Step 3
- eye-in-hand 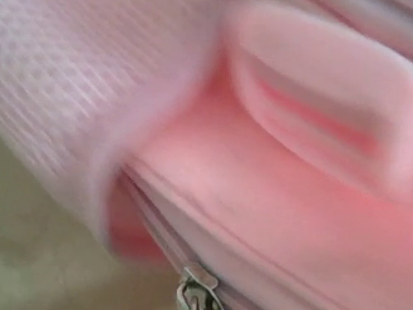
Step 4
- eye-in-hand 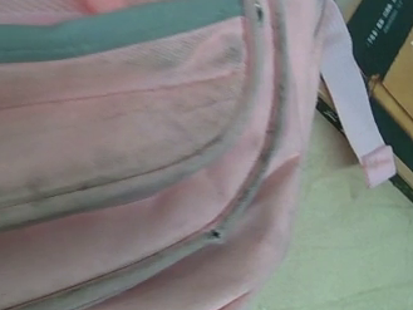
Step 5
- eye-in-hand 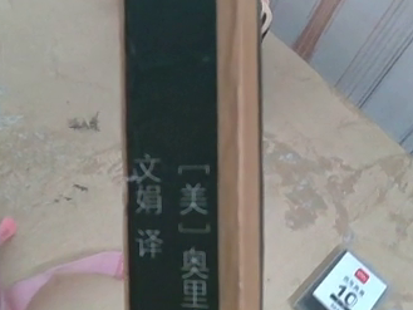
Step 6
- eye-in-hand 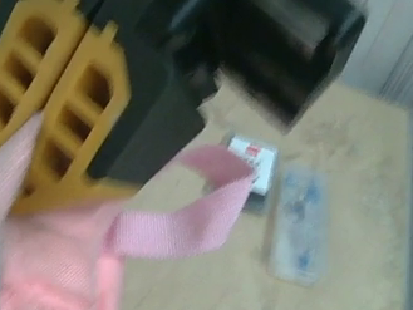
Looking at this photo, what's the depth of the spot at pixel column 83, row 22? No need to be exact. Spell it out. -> Twelve centimetres
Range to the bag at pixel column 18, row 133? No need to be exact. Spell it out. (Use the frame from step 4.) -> Twelve centimetres
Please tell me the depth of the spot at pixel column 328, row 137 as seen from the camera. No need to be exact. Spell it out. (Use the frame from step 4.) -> Twenty-seven centimetres
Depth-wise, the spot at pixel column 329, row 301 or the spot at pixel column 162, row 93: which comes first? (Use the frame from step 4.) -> The spot at pixel column 162, row 93
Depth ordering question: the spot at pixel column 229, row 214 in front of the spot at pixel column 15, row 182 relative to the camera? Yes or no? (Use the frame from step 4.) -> No
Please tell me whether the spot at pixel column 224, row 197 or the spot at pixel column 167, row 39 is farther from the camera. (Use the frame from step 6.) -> The spot at pixel column 224, row 197
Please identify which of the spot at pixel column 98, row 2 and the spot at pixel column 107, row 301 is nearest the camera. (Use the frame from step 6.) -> The spot at pixel column 98, row 2
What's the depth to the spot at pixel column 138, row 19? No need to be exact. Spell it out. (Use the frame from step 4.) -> Fourteen centimetres
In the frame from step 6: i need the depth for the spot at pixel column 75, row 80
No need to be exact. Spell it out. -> Twelve centimetres
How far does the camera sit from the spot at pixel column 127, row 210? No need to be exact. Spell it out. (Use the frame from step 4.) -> Fourteen centimetres
